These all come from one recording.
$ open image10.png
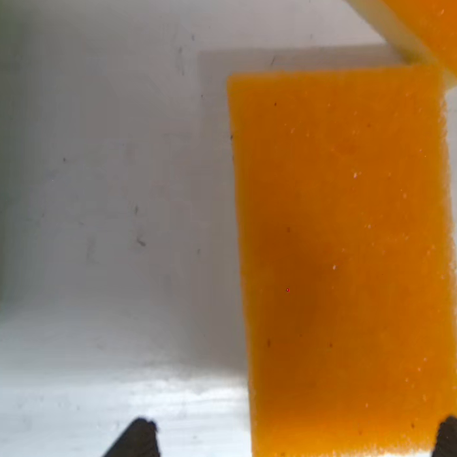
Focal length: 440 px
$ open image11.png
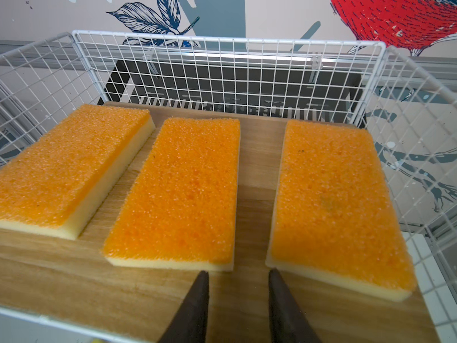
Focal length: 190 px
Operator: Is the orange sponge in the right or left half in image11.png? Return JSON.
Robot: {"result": "right"}
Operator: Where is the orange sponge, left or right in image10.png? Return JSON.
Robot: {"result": "right"}
